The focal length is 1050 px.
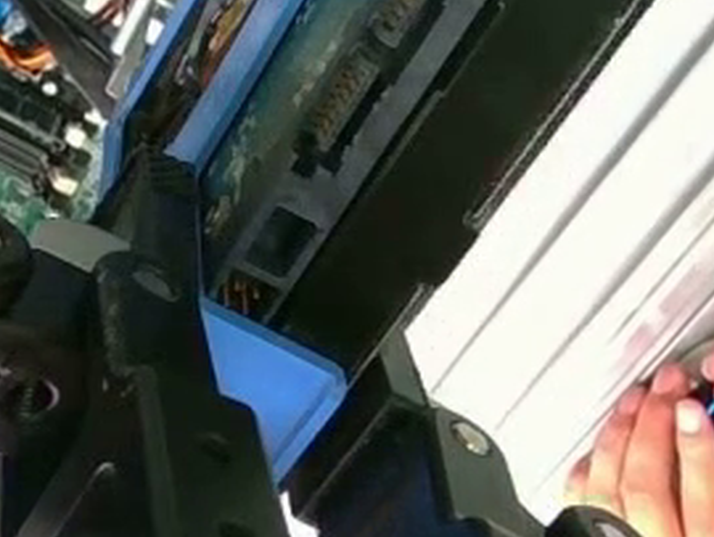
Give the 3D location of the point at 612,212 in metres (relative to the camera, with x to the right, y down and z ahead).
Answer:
(0.109, -0.024, 0.485)

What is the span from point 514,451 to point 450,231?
16.64 inches

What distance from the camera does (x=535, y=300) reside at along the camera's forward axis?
0.50 m

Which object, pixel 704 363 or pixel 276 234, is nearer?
pixel 276 234

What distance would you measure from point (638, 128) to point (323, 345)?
357 millimetres

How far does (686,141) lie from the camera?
474 millimetres

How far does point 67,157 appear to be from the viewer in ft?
1.32

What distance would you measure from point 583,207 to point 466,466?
0.37m

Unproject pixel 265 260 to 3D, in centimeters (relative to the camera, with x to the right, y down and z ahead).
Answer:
(-1.2, -0.1, 13.5)

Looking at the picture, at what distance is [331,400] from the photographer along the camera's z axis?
0.431 ft

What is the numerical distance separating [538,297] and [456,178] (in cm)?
37.7

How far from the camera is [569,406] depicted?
53.0cm

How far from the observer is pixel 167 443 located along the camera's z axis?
3.47 inches

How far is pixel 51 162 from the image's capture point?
16.07 inches

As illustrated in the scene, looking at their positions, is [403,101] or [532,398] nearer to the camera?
[403,101]

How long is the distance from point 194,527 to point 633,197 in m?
0.43

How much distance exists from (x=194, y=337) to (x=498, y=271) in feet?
1.27

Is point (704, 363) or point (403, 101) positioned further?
point (704, 363)

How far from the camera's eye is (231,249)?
0.446 feet

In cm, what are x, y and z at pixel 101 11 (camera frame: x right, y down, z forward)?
(-8.6, -8.7, 34.8)

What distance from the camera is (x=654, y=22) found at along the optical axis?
448 millimetres
